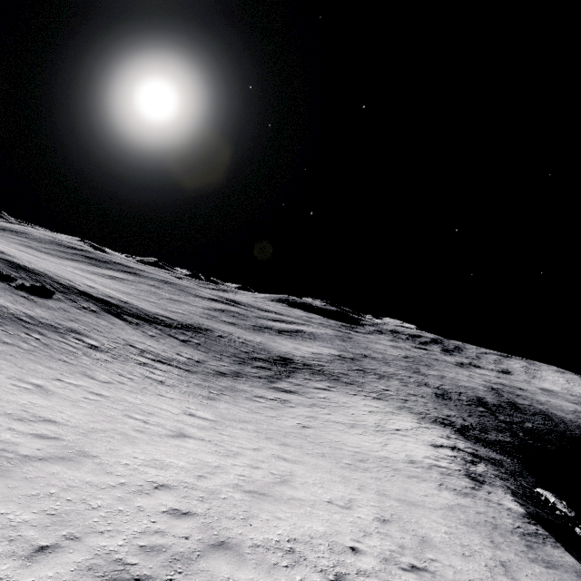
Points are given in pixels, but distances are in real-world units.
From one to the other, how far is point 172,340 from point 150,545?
28979mm

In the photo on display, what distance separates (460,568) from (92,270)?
86104 mm

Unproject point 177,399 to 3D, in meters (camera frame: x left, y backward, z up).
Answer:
(6.19, -15.91, -5.99)

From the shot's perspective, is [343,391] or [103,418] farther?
[343,391]

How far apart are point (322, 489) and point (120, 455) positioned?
6.15 meters

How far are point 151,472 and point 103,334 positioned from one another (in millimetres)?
20741

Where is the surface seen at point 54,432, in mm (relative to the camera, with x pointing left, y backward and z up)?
(6130, -7559, -3697)

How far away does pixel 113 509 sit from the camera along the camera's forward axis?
17.5ft

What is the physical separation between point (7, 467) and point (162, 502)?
2.96 metres

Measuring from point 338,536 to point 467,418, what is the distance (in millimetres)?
37183

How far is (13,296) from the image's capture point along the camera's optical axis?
22.1 m

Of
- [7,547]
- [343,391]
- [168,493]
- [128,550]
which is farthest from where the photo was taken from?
[343,391]

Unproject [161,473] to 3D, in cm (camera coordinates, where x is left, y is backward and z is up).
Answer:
(325, -730, -460)

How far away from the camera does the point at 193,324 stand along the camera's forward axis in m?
43.9

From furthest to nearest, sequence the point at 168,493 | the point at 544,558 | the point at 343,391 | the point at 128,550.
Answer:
the point at 343,391 → the point at 544,558 → the point at 168,493 → the point at 128,550

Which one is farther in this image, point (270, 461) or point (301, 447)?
point (301, 447)

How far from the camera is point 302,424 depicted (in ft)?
61.4

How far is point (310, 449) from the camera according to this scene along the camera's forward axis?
45.9 feet

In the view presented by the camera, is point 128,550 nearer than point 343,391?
Yes

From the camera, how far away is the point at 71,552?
4.11 meters

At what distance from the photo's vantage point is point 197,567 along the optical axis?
15.0 feet

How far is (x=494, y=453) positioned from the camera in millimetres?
26734

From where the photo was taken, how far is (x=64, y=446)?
23.2ft
